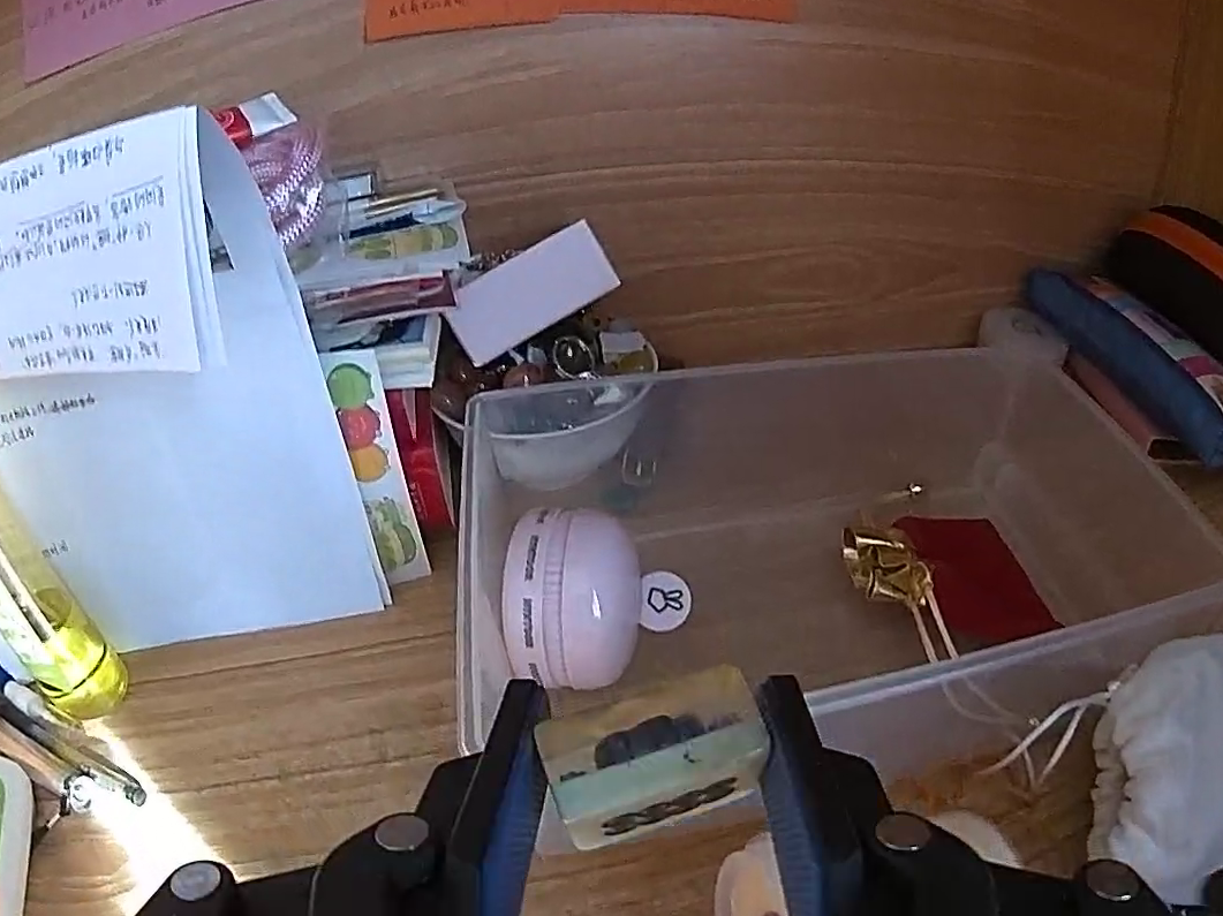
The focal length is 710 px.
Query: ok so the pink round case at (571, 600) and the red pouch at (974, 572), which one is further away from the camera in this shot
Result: red pouch
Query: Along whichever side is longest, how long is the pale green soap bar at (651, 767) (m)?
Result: 0.034
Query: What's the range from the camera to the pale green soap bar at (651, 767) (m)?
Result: 0.101
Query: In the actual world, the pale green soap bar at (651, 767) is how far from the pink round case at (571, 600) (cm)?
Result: 11.5
